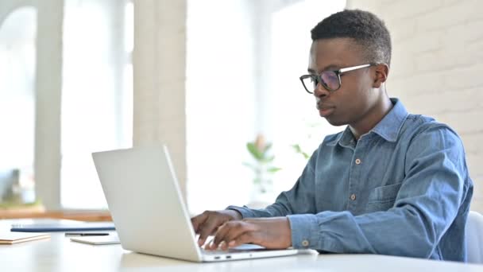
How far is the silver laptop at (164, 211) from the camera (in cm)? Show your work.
Edge pixels: (92, 153), (298, 251)
Real size ≈ 37.6 cm
Apparent size = √((298 − 92)² + (251 − 153)²) = 228 px
Focal length ≈ 660 px
Distance = focal length × real size / apparent size = 660 × 37.6 / 228 = 108.8 cm
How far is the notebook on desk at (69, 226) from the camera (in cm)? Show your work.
Edge pixels: (10, 228), (114, 226)
Real size ≈ 29.5 cm
Apparent size = √((114 − 10)² + (228 − 226)²) = 104 px
Distance = focal length × real size / apparent size = 660 × 29.5 / 104 = 187.2 cm
